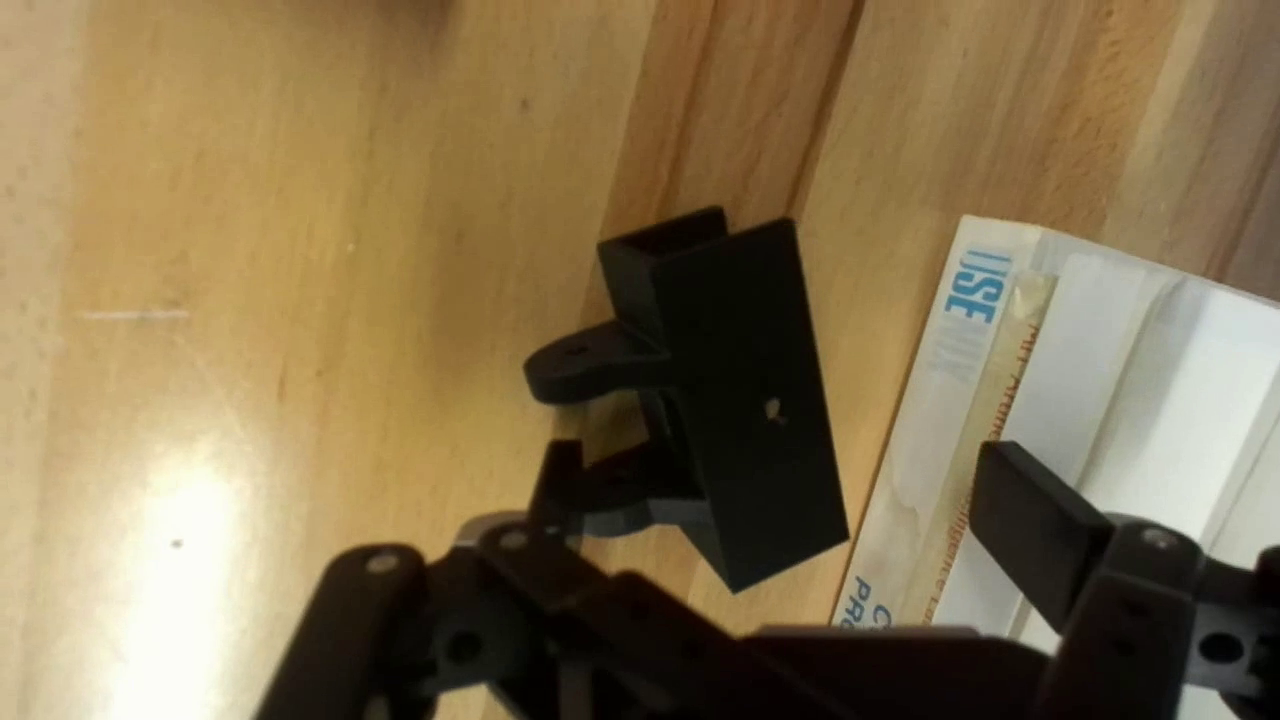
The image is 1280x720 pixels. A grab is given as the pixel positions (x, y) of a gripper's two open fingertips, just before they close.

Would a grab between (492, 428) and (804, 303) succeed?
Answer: Yes

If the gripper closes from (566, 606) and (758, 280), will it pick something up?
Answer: No

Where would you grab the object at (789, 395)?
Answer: [[697, 558], [701, 187]]

